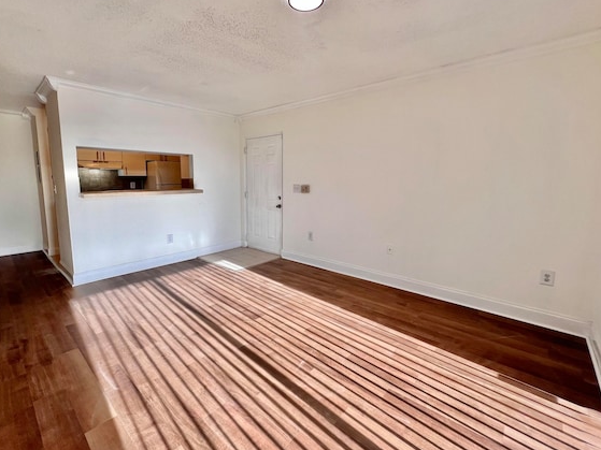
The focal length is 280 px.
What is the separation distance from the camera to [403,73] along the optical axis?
2992mm

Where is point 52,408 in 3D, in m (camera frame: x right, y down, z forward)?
(-1.44, 1.06, 1.61)

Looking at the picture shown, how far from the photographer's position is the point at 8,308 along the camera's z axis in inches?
108

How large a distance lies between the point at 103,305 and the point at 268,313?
5.60ft

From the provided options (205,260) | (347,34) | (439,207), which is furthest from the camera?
(205,260)

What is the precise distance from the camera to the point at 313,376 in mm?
1946

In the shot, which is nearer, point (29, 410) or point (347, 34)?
point (29, 410)

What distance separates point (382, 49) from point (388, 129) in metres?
1.02

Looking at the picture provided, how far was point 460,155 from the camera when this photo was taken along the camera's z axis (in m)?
2.89

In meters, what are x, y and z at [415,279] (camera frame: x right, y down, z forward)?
(1.30, 0.61, 3.35)

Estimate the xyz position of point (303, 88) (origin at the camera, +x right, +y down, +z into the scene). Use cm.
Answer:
(3, -170, 344)

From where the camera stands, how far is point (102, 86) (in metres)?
3.15

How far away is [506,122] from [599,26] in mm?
793

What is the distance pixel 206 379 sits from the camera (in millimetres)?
1882

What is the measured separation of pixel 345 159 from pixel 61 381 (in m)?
3.43

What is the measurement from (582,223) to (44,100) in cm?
582

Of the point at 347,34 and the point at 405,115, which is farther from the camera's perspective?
the point at 405,115

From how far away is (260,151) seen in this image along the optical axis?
15.6 ft

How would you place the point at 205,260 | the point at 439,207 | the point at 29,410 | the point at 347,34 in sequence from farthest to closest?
1. the point at 205,260
2. the point at 439,207
3. the point at 347,34
4. the point at 29,410

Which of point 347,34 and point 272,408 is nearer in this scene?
point 272,408

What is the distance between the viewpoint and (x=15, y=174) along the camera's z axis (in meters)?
4.39

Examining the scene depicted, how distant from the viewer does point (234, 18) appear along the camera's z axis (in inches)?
73.1

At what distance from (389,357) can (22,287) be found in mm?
4160
